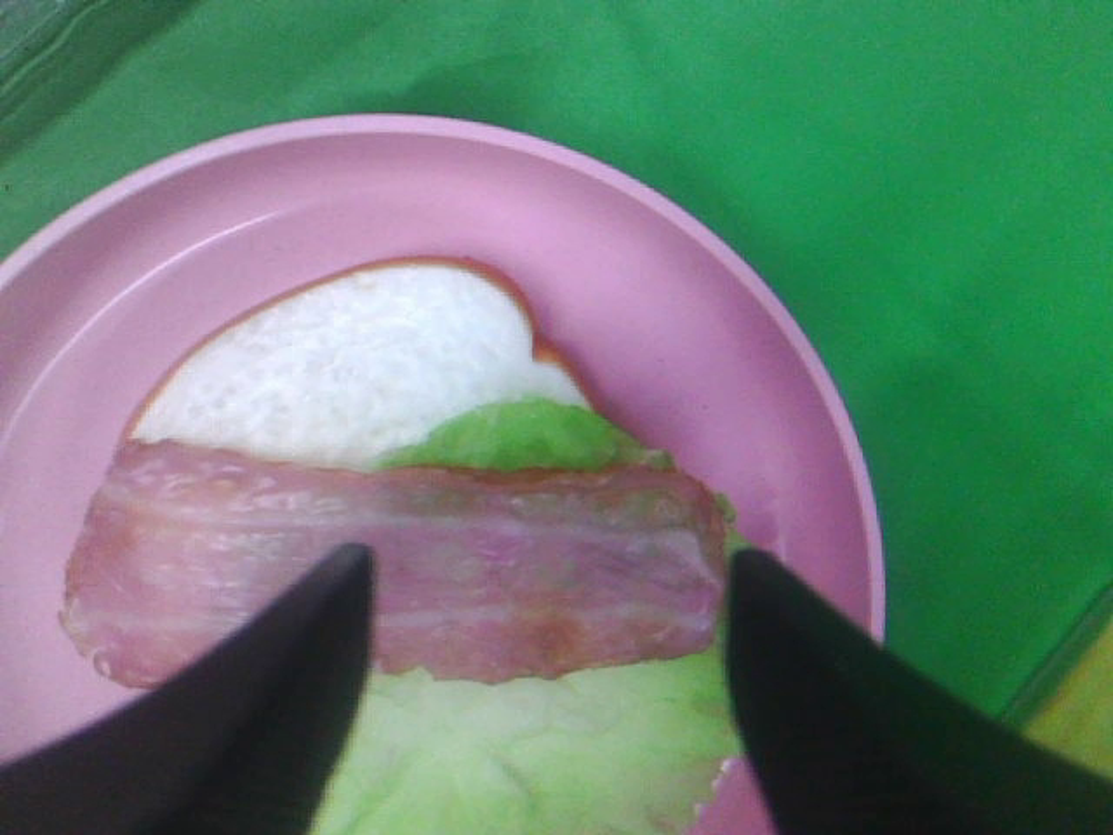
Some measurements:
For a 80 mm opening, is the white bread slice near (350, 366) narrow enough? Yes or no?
Yes.

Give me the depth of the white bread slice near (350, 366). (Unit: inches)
7.0 in.

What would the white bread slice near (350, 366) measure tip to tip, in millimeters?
81 mm.

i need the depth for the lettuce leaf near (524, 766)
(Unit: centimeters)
18.5 cm.

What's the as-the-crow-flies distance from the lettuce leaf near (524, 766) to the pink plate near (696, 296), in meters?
0.107 m.

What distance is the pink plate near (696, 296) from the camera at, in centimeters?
19.0 cm.

